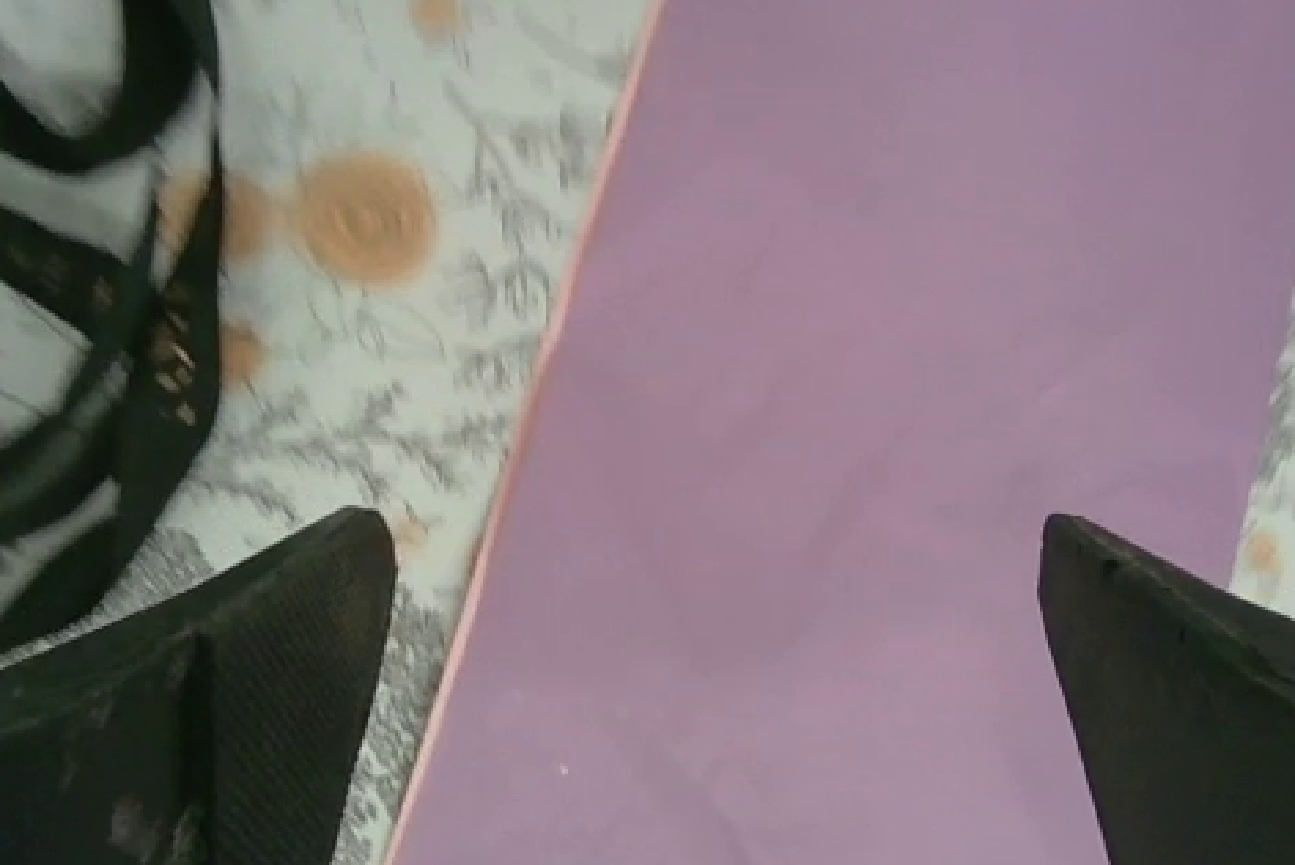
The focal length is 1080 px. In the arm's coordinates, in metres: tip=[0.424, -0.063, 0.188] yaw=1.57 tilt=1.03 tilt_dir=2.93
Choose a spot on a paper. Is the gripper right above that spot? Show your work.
Paper: at (934, 286)
Going straight down, the gripper lands at: (524, 530)
Gap right in the image: about 0.136 m
Gap up in the image: about 0.082 m
Image right, in the arm's axes = (cos(yaw), sin(yaw)) = (cos(1.57), sin(1.57)) = (0.001, 1.000)
Image up, in the arm's axes = (-sin(yaw), cos(yaw)) = (-1.000, 0.001)
Move = gap right * image right + gap up * image up = 0.136 * (0.001, 1.000) + 0.082 * (-1.000, 0.001) = (-0.082, 0.136) m
Target = tip + move = (0.424, -0.063) + (-0.082, 0.136) = (0.342, 0.073) m
Length of the move = sqrt((-0.082)^2 + 0.136^2) = 0.159 m
Lined up (within 0.02 m)? 0.159 >= 0.02, so no
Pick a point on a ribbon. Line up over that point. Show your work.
Ribbon: at (160, 72)
Going straight down, the gripper lands at: (524, 530)
Gap right in the image: about -0.104 m
Gap up in the image: about 0.124 m
Image right, in the arm's axes = (cos(yaw), sin(yaw)) = (cos(1.57), sin(1.57)) = (0.001, 1.000)
Image up, in the arm's axes = (-sin(yaw), cos(yaw)) = (-1.000, 0.001)
Move = gap right * image right + gap up * image up = -0.104 * (0.001, 1.000) + 0.124 * (-1.000, 0.001) = (-0.124, -0.104) m
Target = tip + move = (0.424, -0.063) + (-0.124, -0.104) = (0.300, -0.167) m
Length of the move = sqrt((-0.124)^2 + (-0.104)^2) = 0.162 m
Already lined up (within 0.02 m)? 0.162 >= 0.02, so no
